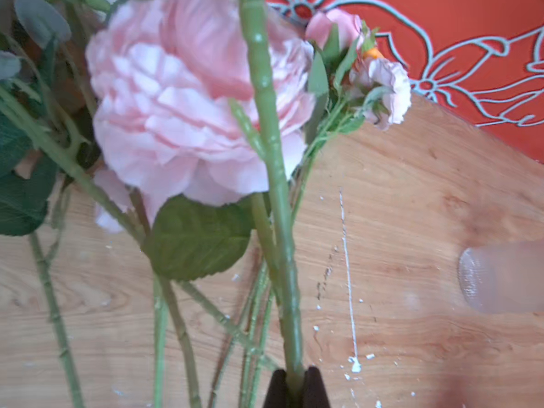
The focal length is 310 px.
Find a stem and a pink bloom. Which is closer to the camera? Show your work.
Stem: at (43, 266), depth ≈ 20.8 cm
Pink bloom: at (348, 23), depth ≈ 32.0 cm
Compare the depths: 20.8 < 32.0
Closer: stem
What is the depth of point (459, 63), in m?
0.457
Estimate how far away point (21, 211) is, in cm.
18.1
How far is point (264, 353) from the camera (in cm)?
26.4
